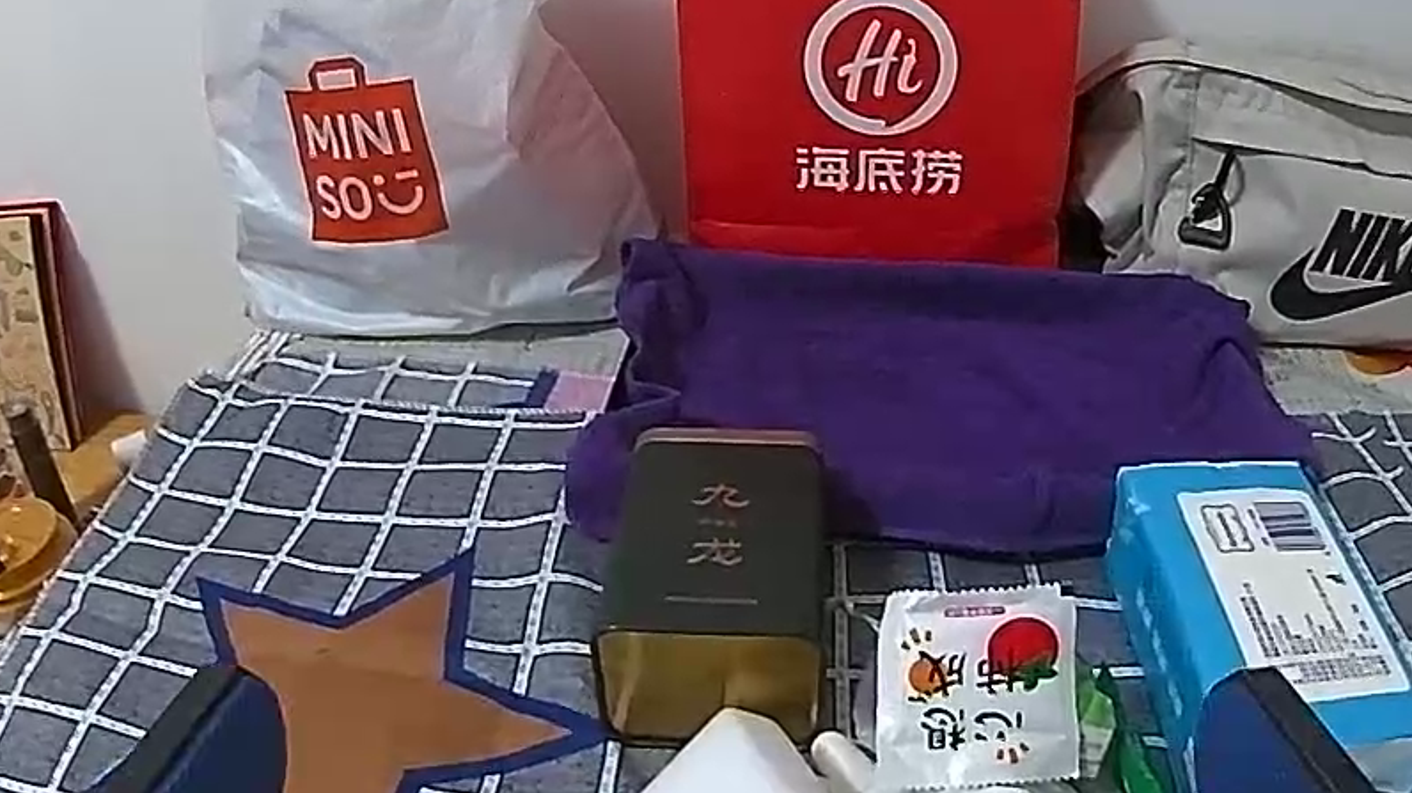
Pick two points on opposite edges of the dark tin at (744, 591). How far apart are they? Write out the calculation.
Real size ≈ 7.8 cm
Endpoints: (604, 585), (827, 596)
Size in the image = √((827 − 604)² + (596 − 585)²) = 223 px
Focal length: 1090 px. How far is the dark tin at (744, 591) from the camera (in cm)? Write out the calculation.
Distance = focal length × real size ÷ size in the image = 1090 × 7.8 ÷ 223 = 38.1 cm
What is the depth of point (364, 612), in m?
0.438
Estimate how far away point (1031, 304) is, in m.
0.633
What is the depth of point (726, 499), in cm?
41.5
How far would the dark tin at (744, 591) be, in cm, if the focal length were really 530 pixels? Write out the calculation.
Distance = focal length × real size ÷ size in the image = 530 × 7.8 ÷ 223 = 18.5 cm
